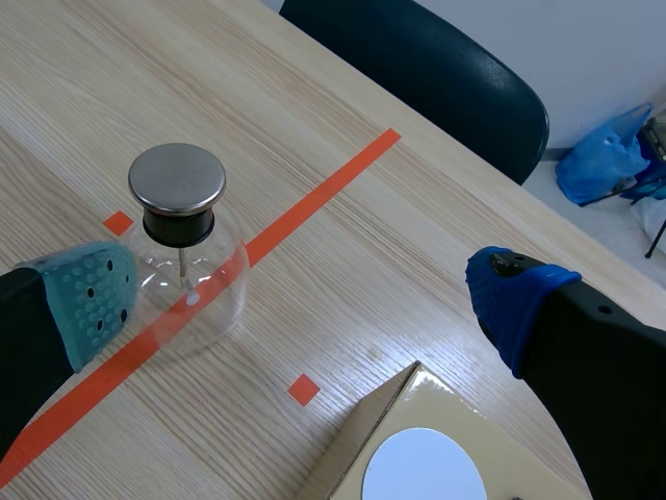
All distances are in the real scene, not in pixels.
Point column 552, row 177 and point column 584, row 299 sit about 196 centimetres from each other.
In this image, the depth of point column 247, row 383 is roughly 32 centimetres.
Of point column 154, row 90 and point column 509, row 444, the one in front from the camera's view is point column 509, row 444.
